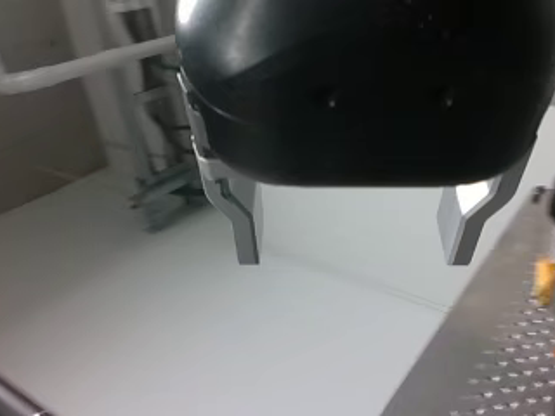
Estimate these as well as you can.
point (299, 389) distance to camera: 1.33 m
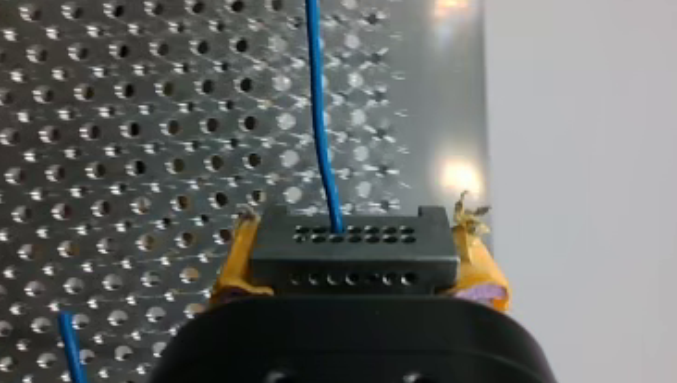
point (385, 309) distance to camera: 0.08 m
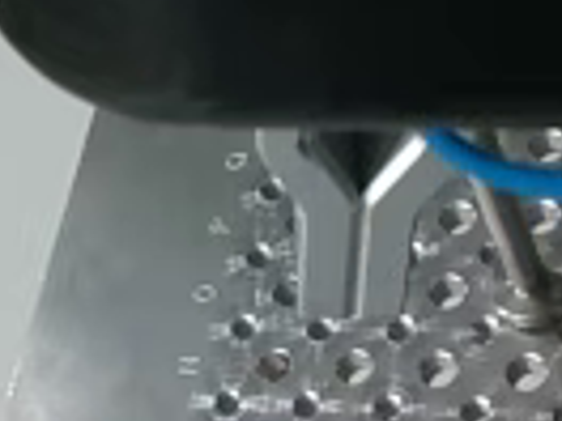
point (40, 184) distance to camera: 1.34 m
